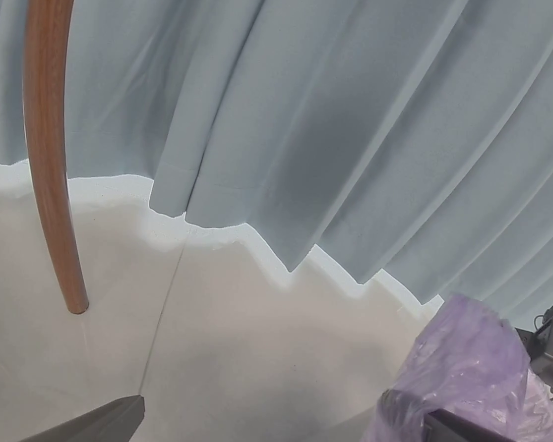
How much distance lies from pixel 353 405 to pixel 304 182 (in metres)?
0.363

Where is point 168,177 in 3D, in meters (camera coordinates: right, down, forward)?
(-0.162, -0.070, 0.374)

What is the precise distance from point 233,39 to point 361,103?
184mm

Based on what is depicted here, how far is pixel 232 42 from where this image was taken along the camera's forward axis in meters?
0.286

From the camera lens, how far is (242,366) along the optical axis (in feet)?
0.981

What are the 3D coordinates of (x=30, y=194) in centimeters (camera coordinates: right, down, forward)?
(-42.7, -6.8, 34.3)

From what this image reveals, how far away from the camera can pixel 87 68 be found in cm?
29.2

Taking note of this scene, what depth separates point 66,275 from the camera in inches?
8.14

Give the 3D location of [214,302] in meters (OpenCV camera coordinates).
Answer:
(-0.093, 0.120, 0.362)

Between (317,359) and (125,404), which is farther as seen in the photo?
(317,359)

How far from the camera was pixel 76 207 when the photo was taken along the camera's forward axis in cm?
37.5

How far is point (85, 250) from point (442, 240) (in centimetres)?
70.1

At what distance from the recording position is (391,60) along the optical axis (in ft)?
1.007

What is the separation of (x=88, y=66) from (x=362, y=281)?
622mm

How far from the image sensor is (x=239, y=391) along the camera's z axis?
26.9 centimetres

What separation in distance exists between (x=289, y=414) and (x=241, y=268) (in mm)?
254

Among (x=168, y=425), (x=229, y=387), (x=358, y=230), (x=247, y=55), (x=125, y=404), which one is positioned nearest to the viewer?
(x=125, y=404)

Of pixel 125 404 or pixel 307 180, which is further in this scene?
pixel 307 180

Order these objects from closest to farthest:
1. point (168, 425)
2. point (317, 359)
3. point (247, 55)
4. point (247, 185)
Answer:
1. point (168, 425)
2. point (247, 55)
3. point (317, 359)
4. point (247, 185)

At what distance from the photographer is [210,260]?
1.400 feet

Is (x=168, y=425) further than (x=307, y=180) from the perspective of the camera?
No

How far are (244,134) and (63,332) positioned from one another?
1.153 ft

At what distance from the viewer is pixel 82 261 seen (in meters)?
0.306
